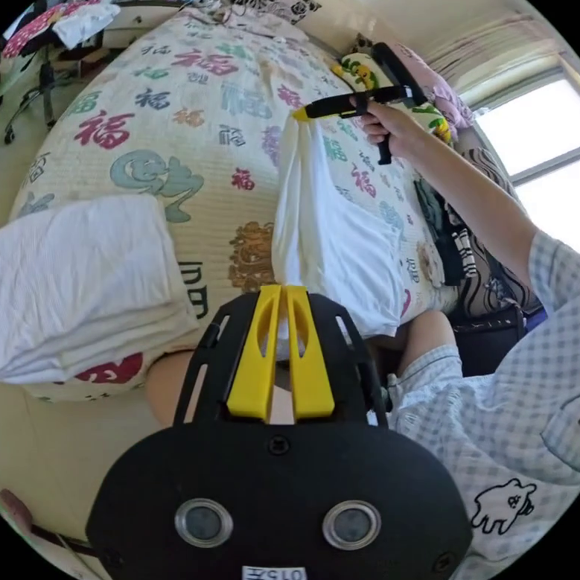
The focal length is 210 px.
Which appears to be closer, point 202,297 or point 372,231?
point 202,297

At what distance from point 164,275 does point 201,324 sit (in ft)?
0.29

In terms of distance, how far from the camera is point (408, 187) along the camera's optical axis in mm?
864

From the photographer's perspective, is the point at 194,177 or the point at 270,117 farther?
the point at 270,117

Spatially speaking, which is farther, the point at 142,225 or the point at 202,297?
the point at 202,297

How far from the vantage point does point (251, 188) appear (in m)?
0.37

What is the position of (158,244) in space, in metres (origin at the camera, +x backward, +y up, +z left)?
(-0.231, 0.057, 0.167)

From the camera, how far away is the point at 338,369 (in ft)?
0.24

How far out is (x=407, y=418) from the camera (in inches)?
15.19

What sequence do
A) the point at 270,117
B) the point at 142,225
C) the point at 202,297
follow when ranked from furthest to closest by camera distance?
the point at 270,117, the point at 202,297, the point at 142,225

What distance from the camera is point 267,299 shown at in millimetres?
110

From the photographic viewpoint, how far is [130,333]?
0.662 feet

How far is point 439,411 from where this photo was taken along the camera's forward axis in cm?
34.9

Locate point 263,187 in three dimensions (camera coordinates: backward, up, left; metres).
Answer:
(-0.384, 0.203, 0.052)

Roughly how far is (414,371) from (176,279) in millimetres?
635

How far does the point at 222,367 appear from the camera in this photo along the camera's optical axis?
0.240 ft

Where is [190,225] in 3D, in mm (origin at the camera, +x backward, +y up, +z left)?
(-298, 101, 156)

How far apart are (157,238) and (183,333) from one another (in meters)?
0.13

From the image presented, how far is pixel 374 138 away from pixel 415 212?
0.71 m

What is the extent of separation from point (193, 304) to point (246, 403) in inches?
9.63

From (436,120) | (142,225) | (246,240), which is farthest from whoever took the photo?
(436,120)

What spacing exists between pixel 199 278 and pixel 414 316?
2.310 feet

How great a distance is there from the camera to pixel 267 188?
390 millimetres
